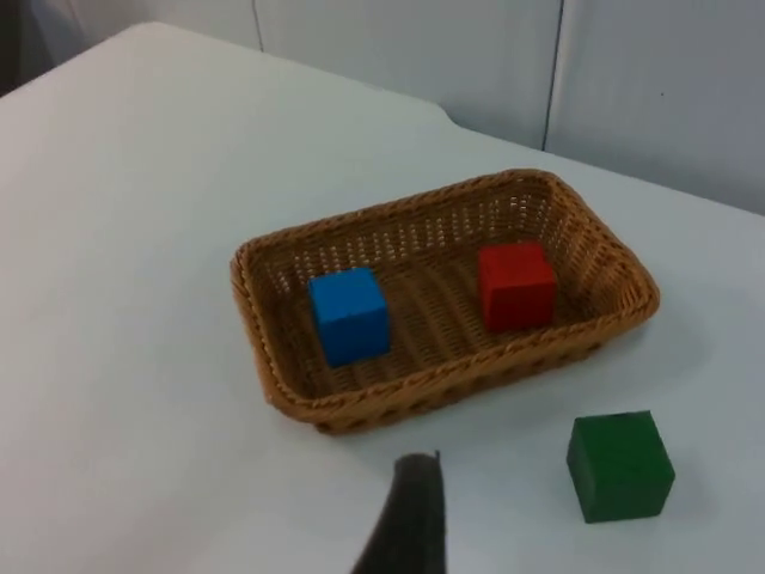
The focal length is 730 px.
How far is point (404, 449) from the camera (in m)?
0.518
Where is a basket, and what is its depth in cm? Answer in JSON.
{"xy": [257, 347], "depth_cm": 50.3}
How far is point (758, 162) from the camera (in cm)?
67.1
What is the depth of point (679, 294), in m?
0.607
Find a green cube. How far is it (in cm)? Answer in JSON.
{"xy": [620, 464], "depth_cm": 44.3}
